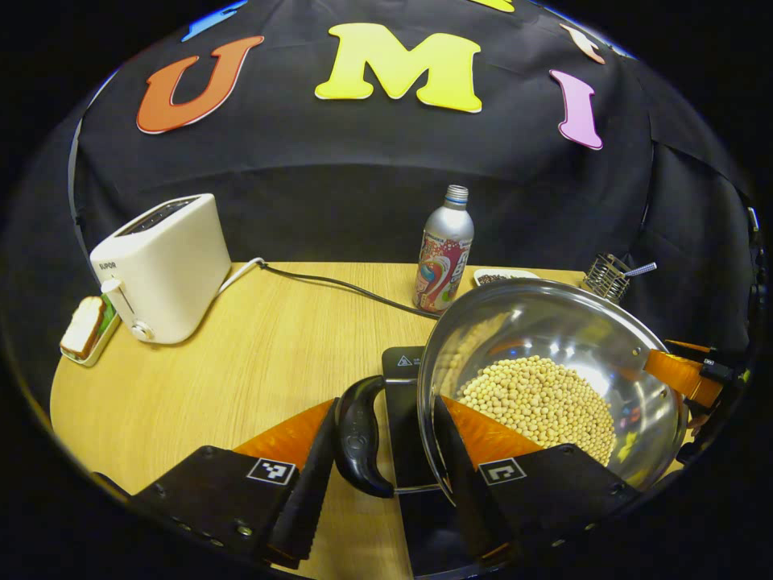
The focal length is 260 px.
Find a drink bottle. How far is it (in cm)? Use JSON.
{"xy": [444, 250], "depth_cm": 28.1}
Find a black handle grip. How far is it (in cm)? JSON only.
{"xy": [359, 439], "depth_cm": 10.1}
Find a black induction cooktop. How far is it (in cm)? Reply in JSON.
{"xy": [403, 403], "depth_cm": 17.4}
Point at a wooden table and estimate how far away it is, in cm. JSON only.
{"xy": [250, 362], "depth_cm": 24.5}
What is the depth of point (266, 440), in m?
0.084
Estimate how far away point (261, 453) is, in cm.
7.3
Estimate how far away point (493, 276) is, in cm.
39.8
